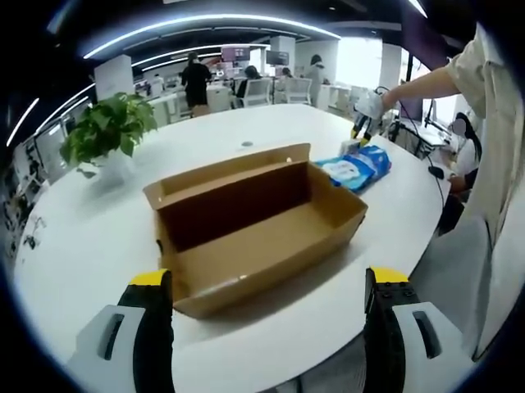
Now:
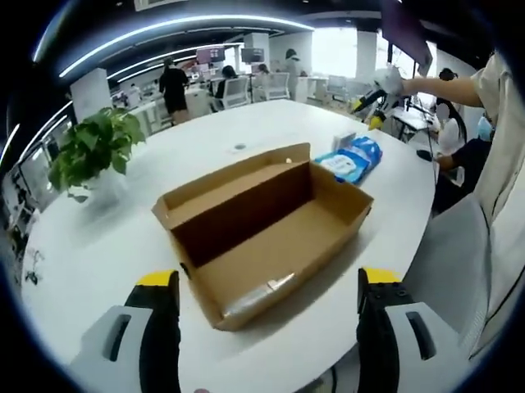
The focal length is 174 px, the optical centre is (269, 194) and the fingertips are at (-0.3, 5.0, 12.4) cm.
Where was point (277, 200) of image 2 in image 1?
[270, 196]
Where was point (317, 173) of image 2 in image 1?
[313, 174]
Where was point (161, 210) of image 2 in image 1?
[155, 192]
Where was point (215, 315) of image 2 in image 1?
[180, 297]
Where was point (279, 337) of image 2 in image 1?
[251, 332]
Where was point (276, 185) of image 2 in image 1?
[271, 181]
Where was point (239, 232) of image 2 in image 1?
[226, 223]
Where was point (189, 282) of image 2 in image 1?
[160, 258]
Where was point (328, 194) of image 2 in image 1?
[323, 197]
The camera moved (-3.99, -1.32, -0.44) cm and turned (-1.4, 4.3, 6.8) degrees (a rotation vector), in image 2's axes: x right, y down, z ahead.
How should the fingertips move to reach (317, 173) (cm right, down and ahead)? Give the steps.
In image 1: (313, 174)
Lens distortion: small
Corrected for the turn = (313, 174) rotated by (1.4, -4.3, -6.8) degrees = (297, 166)
Disparity in x = 297 - 317 = -20 px
Pixels from centre = 297 - 269 = 28 px
Depth = (focal length · move right - pixels from centre · move ahead) / disparity = (174 · (-3.99) - 28 · (-0.44)) / (-20) = (-694.26 - (-12.32)) / (-20) = -681.94 / (-20) = 34.1 cm
Right of the camera ≈ 9.7 cm
Down from the camera ≈ -4.4 cm
Offset = (right, down, depth) - fingertips = (9.7, -4.4, 34.1) - (-0.3, 5.0, 12.4) = (10.0, -9.4, 21.7) cm
Would the fingertips close on that exact spot? no
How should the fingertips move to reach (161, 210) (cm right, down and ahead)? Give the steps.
In image 1: (155, 192)
Lens distortion: too large to triangulate
Depth ≈ 26.1 cm
Right of the camera ≈ -18.9 cm
Down from the camera ≈ 2.6 cm
Offset = (right, down, depth) - fingertips = (-18.9, 2.6, 26.1) - (-0.3, 5.0, 12.4) = (-18.6, -2.4, 13.7) cm
Would the fingertips close on that exact spot? no
